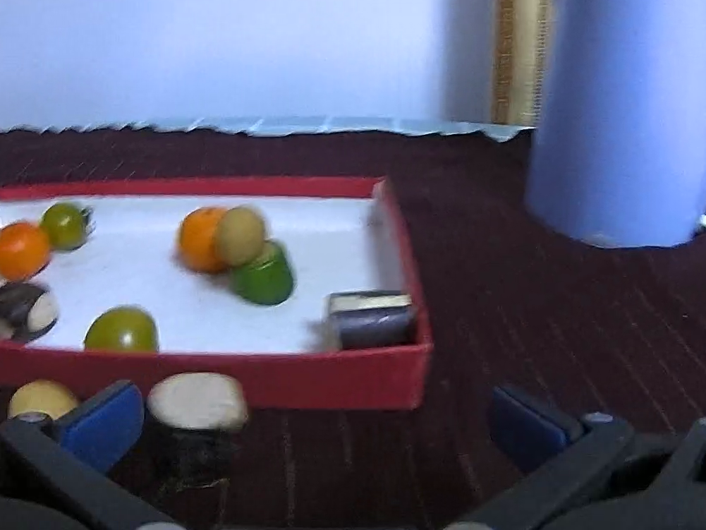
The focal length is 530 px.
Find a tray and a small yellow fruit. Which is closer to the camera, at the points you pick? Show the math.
Tray: pixel (342, 231), depth ≈ 36.1 cm
Small yellow fruit: pixel (240, 234), depth ≈ 26.0 cm
Comparison: 26.0 < 36.1
Answer: small yellow fruit
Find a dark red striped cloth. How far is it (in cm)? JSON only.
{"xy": [656, 339], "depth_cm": 23.7}
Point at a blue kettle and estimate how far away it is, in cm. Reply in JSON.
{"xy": [628, 158], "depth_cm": 31.4}
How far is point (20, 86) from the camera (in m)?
1.053
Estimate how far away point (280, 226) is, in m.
0.365
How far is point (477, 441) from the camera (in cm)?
19.0
